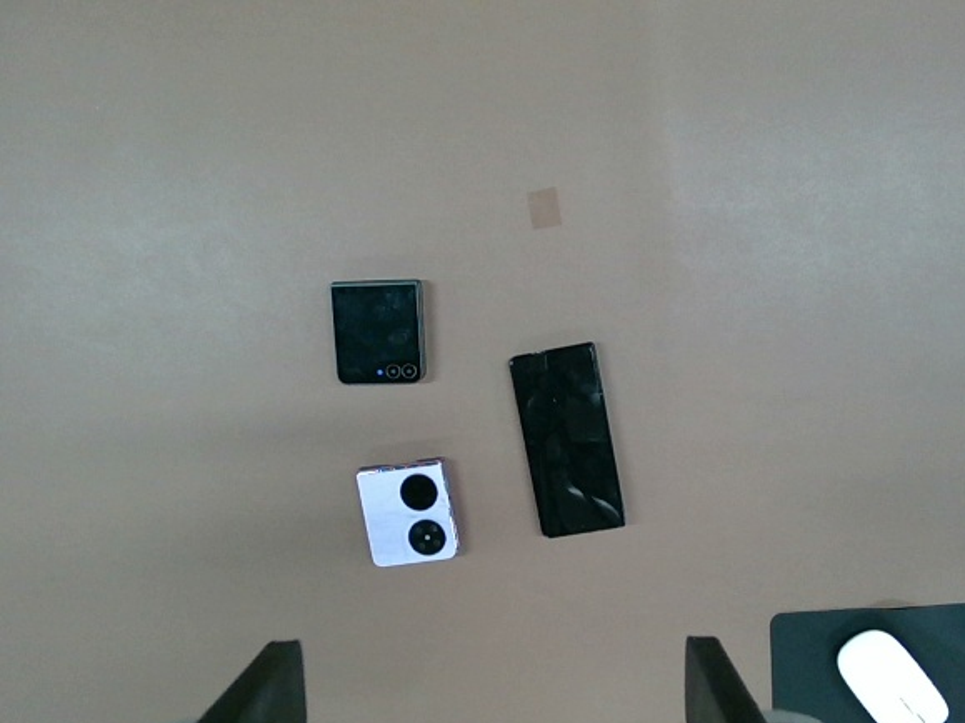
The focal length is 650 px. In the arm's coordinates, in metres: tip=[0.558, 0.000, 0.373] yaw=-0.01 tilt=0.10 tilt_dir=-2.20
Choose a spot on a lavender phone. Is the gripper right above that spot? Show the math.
Lavender phone: pixel (410, 513)
Where the gripper would land: (551, 406)
Offset right in the image: about -0.120 m
Offset up in the image: about -0.088 m
Image right, in the arm's axes = (cos(yaw), sin(yaw)) = (cos(-0.01), sin(-0.01)) = (1.000, -0.010)
Image up, in the arm's axes = (-sin(yaw), cos(yaw)) = (0.010, 1.000)
Move = offset right * image right + offset up * image up = -0.120 * (1.000, -0.010) + (-0.088) * (0.010, 1.000) = (-0.121, -0.087) m
Target = tip + move = (0.558, 0.000) + (-0.121, -0.087) = (0.437, -0.087) m
Length of the move = sqrt((-0.121)^2 + (-0.087)^2) = 0.149 m
Lined up (within 0.02 m)? 0.149 >= 0.02, so no
